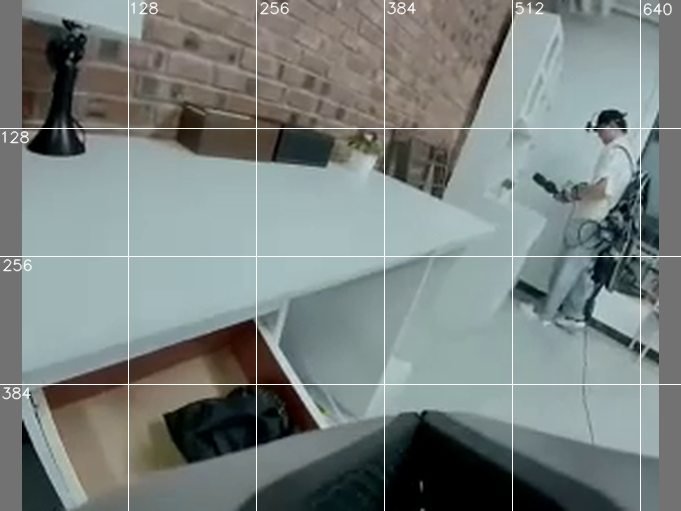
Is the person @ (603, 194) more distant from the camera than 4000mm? No
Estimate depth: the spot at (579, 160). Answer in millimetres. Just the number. 2401
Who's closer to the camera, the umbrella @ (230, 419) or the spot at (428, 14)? umbrella @ (230, 419)
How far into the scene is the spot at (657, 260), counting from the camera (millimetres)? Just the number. 2273
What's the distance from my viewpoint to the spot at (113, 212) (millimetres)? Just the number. 370
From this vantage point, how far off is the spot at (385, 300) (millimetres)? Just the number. 970
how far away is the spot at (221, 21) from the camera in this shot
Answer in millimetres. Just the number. 682
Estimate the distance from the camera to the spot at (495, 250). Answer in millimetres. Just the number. 1908
